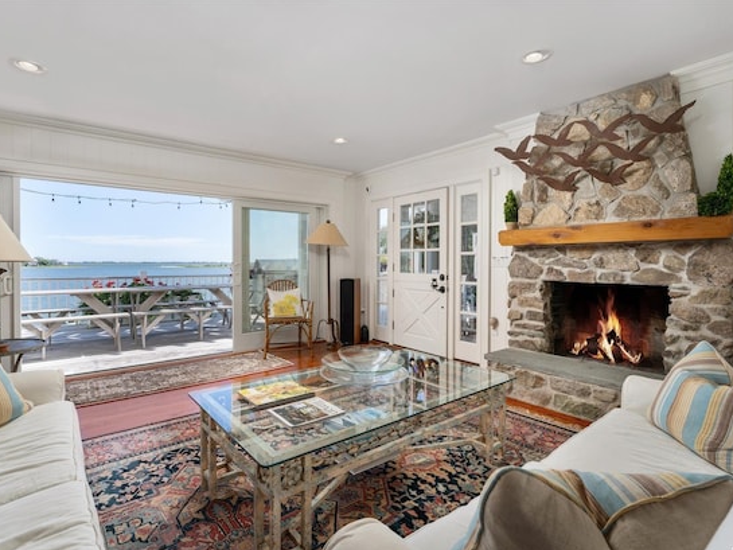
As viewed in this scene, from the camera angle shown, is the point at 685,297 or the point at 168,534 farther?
the point at 685,297

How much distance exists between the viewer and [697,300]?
8.78ft

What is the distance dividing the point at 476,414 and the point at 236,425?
4.09ft

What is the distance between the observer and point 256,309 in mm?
4959

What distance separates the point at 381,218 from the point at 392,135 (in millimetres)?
1603

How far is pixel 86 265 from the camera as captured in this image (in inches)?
422

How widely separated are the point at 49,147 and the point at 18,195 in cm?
52

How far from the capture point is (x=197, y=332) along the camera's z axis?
6.48 metres

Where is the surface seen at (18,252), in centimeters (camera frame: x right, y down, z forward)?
(-238, -16, 252)

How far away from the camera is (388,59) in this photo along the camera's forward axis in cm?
249

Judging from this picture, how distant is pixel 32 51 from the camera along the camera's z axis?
2285 millimetres

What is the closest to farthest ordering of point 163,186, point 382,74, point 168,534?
point 168,534
point 382,74
point 163,186

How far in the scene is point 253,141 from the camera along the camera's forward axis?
4120mm

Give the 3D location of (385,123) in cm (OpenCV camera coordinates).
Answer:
(17, -143, 363)

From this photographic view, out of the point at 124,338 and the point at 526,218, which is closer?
the point at 526,218

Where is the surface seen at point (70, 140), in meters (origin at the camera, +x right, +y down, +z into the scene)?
(-2.82, -1.28, 3.53)

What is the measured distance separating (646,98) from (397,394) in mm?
2795

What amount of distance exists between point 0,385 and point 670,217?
3998 millimetres

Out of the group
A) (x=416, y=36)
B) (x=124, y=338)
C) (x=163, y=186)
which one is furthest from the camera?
(x=124, y=338)

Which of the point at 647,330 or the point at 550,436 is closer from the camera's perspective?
the point at 550,436

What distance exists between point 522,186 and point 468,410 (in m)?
2.44

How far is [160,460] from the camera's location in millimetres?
2148

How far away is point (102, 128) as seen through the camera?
361 centimetres
